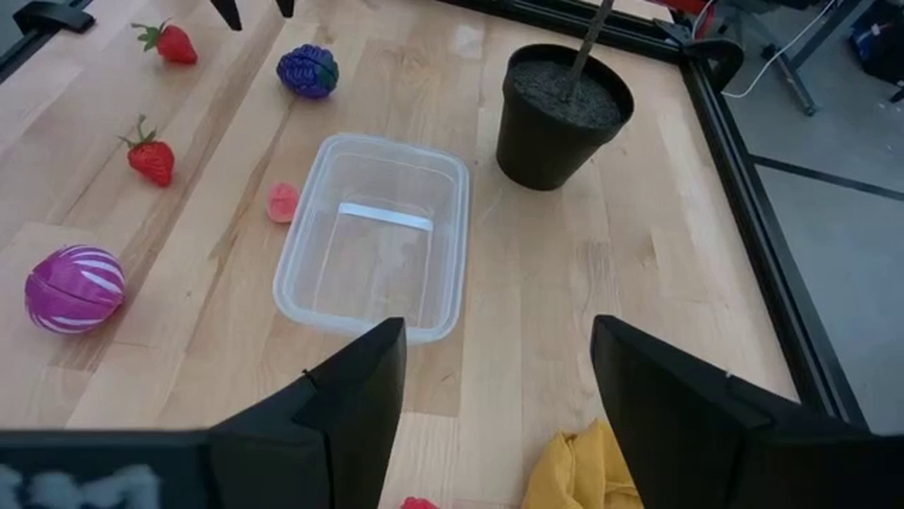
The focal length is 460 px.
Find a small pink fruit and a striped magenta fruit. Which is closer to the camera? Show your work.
Small pink fruit: pixel (281, 204), depth ≈ 36.7 cm
Striped magenta fruit: pixel (74, 289), depth ≈ 26.7 cm
Comparison: 26.7 < 36.7
Closer: striped magenta fruit
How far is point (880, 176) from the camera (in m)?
2.412
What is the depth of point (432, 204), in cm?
41.1
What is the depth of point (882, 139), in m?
2.644
